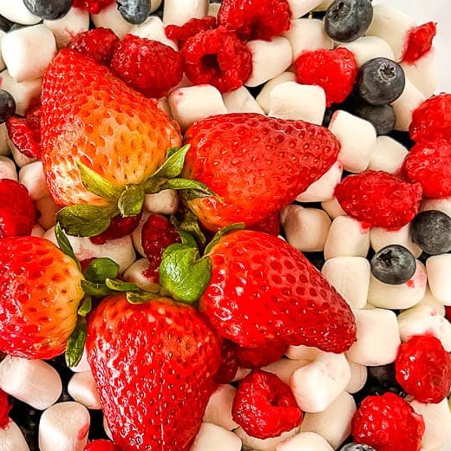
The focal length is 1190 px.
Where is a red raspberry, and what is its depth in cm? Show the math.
Location: (378, 199)
Endpoints: (335, 192), (418, 205)
Span in pixels = √((418 - 335)² + (205 - 192)²) = 84 px
True span ≈ 2.1 cm
Distance = focal length × true span / span in pixels = 1190 × 2.1 / 84 = 29.8 cm
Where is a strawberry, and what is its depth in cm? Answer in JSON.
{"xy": [153, 379], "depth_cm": 27.4}
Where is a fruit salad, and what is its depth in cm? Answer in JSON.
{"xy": [156, 265], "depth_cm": 29.8}
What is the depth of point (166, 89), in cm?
31.0
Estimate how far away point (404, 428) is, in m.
0.291
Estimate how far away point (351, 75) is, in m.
0.314
